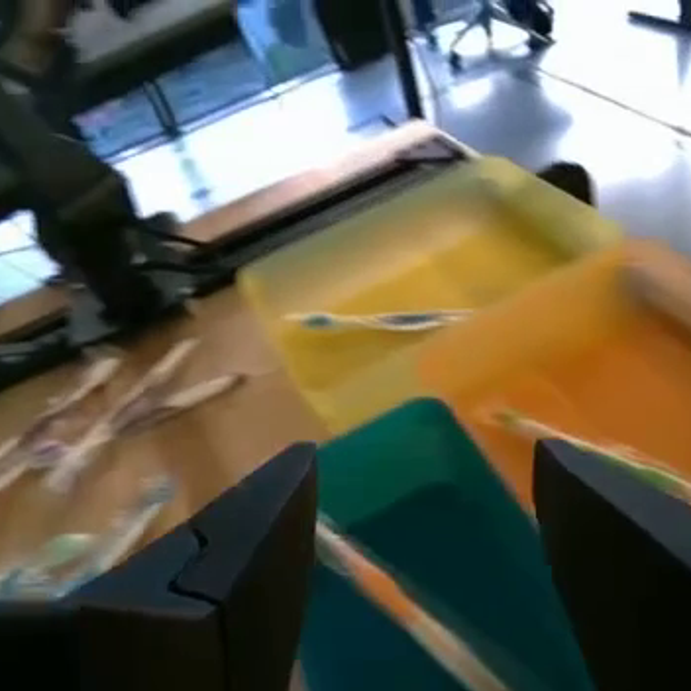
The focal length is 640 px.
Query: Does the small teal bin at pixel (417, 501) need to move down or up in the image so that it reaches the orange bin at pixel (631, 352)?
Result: up
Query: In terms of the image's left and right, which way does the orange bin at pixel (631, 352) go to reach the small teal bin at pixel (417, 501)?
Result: left
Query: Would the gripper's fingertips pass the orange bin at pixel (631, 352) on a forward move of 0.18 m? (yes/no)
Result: no
